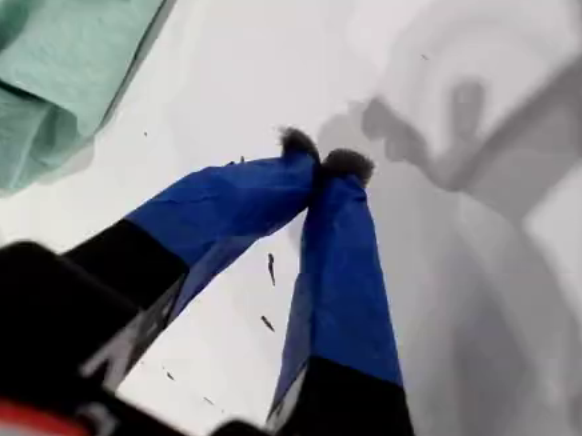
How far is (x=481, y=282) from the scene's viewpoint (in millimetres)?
178

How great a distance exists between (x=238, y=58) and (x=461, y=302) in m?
0.11

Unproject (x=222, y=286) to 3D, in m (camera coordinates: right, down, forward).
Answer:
(-0.025, 0.025, 0.241)

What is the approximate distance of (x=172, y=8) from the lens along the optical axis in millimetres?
247

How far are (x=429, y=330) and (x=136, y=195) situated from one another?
0.14 meters

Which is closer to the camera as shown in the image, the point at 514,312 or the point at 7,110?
the point at 514,312

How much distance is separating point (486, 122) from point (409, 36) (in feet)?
0.11

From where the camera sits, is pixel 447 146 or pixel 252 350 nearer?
pixel 447 146

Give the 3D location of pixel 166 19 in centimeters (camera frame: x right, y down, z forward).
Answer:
(-4.7, -7.5, 25.0)

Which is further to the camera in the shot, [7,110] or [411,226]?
[7,110]

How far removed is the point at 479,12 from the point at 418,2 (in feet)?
0.06

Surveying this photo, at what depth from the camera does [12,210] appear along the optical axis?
34.1cm

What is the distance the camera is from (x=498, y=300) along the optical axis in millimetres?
175

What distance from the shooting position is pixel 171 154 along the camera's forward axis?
0.26 m

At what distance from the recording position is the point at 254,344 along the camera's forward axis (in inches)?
9.26

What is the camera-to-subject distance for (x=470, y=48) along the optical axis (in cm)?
17.3

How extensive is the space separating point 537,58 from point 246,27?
0.331 ft

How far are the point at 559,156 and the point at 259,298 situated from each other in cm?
11.3

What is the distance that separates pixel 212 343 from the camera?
0.819ft

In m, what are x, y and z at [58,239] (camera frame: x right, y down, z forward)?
(-0.110, 0.010, 0.315)

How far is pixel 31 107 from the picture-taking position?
0.28 m
